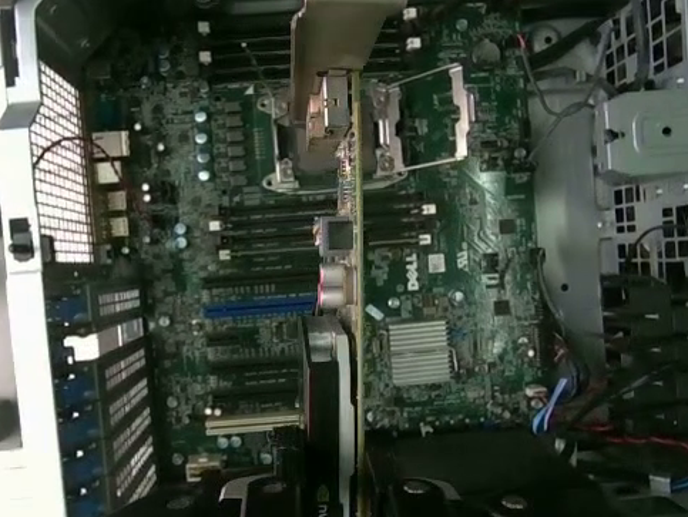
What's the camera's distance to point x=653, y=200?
Roughly 387 mm.
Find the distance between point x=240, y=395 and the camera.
Roughly 396 mm.
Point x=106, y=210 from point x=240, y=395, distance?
Roughly 160 mm.
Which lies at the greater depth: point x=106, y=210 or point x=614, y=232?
Point x=614, y=232.
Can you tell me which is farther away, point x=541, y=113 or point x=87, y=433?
Point x=541, y=113.
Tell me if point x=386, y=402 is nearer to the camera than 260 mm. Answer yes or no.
No.
